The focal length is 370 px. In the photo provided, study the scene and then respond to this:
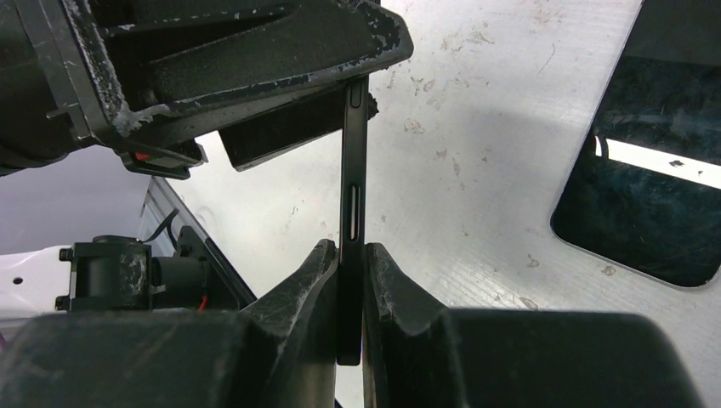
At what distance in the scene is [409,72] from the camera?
292 millimetres

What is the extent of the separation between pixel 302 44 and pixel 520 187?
16.7 cm

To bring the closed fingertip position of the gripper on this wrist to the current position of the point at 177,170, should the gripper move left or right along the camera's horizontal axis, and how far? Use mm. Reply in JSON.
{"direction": "left", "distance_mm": 69}

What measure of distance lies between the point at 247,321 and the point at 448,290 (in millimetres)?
225

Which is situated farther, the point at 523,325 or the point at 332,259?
the point at 332,259

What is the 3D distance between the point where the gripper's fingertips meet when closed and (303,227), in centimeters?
21.7

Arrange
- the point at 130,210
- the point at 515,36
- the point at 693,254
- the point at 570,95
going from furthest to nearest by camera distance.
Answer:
the point at 130,210, the point at 515,36, the point at 570,95, the point at 693,254

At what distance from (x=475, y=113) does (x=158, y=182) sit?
584 millimetres

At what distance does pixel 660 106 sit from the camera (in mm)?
175

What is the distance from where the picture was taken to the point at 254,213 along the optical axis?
0.424m

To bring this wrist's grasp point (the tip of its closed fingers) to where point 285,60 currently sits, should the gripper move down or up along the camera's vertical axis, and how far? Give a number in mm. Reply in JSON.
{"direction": "up", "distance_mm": 59}

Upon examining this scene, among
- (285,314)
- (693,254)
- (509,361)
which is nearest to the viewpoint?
(509,361)

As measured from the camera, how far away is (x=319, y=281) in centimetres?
9.7

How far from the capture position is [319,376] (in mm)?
79

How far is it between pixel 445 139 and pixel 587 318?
0.239 m

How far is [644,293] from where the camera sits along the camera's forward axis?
0.575ft

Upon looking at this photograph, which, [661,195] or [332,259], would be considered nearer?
[332,259]

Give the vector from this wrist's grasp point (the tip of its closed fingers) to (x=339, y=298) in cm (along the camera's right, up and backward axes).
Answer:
(-0.3, -1.1, 3.6)

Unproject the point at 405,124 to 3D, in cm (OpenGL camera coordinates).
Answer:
(3.7, 6.2, -28.8)

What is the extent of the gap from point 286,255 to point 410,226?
0.152 meters

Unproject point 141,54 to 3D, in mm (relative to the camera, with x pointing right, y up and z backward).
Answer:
(-58, 40, -98)

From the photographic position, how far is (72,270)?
350mm

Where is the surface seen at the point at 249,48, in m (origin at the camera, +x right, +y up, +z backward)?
(-0.031, 0.044, -0.104)

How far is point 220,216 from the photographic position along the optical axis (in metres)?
0.481

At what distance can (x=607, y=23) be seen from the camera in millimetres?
200

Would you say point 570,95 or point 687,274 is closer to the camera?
point 687,274

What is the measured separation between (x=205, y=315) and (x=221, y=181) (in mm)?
490
